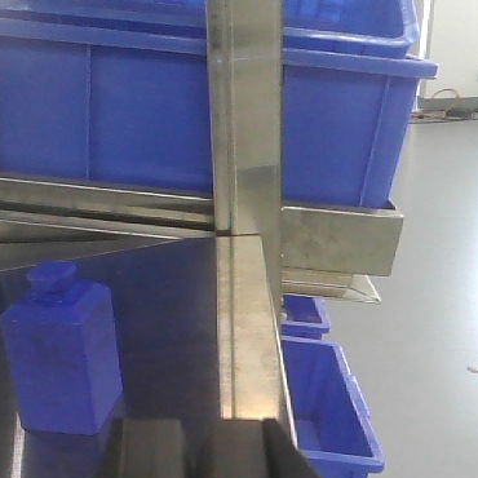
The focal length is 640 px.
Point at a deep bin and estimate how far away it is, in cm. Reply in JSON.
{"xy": [71, 102], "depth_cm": 62.6}
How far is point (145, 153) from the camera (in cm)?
64.2
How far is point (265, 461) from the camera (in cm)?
10.2
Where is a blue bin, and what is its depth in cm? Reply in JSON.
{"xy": [339, 442], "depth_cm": 109.6}
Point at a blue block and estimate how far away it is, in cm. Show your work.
Position in the image: (60, 328)
Edge pixels: (51, 263), (70, 432)
Apparent size = √((70 − 51)² + (432 − 263)²) = 170 px
True size ≈ 9.0 cm
Distance = focal length × true size ÷ apparent size = 640 × 9.0 ÷ 170 = 33.9 cm
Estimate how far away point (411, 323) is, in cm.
194.2
